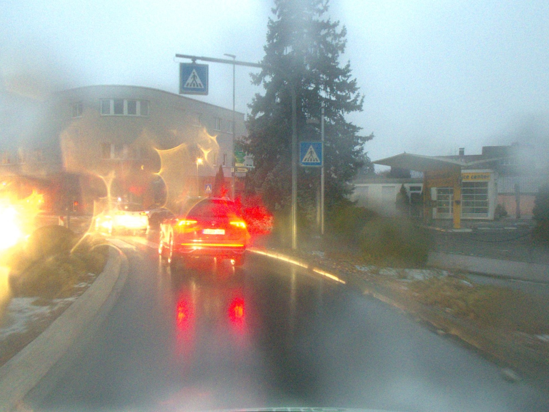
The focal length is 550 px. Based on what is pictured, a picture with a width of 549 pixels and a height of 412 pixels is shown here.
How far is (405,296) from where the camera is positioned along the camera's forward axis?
8.78 meters

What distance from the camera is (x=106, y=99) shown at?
46233 mm

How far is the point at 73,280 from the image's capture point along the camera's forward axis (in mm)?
8558

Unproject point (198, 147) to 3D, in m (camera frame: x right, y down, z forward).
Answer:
(-7.38, -5.36, 53.69)

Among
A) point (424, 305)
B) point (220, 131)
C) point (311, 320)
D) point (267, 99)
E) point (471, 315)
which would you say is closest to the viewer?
point (471, 315)

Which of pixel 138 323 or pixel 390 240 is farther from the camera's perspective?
pixel 390 240

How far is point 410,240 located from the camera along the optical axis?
14.5 meters

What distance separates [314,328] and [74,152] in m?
9.01

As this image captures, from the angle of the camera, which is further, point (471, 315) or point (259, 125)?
point (259, 125)

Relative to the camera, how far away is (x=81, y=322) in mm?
6792

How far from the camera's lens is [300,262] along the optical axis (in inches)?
572

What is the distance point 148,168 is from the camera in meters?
44.8

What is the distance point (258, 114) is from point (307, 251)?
51.3 feet

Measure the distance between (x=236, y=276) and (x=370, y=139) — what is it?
1973cm

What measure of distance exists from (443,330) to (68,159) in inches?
494

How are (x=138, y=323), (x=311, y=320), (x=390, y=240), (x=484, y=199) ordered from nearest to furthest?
(x=138, y=323)
(x=390, y=240)
(x=311, y=320)
(x=484, y=199)

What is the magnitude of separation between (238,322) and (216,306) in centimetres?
60

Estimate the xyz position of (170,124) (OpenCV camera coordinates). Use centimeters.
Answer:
(-940, -697, 4982)

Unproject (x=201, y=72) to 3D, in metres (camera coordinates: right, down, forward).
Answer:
(-2.16, -3.73, 16.27)

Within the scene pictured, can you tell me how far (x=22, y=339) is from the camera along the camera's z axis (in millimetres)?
5747

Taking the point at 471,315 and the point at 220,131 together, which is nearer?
the point at 471,315

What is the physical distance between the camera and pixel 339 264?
13.6m

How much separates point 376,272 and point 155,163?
1501 inches
